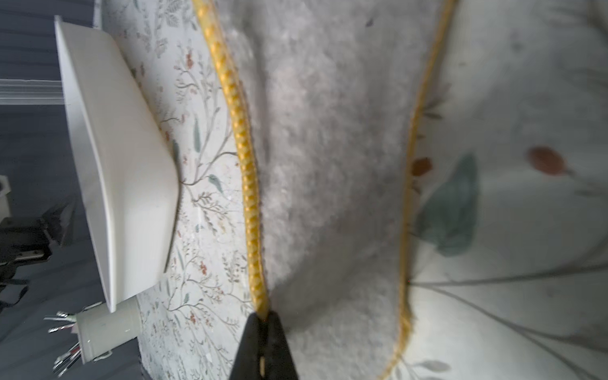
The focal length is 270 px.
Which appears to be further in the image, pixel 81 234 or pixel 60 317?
pixel 81 234

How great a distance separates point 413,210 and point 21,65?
880 mm

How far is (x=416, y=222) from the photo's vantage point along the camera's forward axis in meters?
0.106

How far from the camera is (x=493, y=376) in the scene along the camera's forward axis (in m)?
0.098

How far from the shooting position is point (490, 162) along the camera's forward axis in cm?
8.7

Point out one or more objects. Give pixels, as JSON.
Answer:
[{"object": "held orange insole", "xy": [330, 125]}]

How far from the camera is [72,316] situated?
0.511m

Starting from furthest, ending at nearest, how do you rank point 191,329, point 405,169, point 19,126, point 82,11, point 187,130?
1. point 19,126
2. point 82,11
3. point 191,329
4. point 187,130
5. point 405,169

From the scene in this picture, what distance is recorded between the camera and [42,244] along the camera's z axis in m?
0.357

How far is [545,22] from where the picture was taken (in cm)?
7.3

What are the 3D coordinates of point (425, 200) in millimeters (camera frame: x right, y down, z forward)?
(41, 3, 102)

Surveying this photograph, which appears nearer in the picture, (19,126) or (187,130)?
(187,130)

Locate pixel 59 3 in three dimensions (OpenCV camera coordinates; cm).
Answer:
(-47.8, -34.1, 45.0)

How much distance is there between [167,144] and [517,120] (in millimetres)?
291

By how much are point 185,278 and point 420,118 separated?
0.304 meters

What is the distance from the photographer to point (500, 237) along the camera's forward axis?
8.9 centimetres

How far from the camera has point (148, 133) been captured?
0.256 meters
